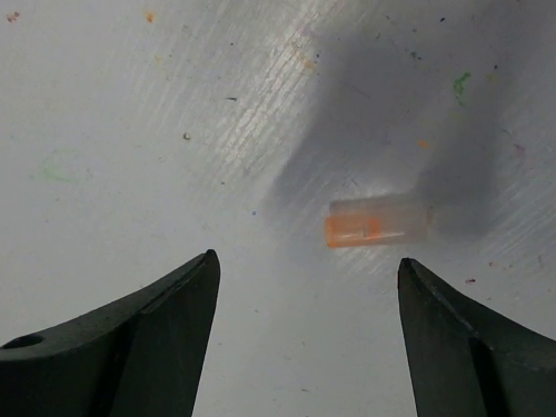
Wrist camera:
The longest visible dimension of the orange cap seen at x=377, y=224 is 0.04 m.
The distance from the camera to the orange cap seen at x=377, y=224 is 0.17 m.
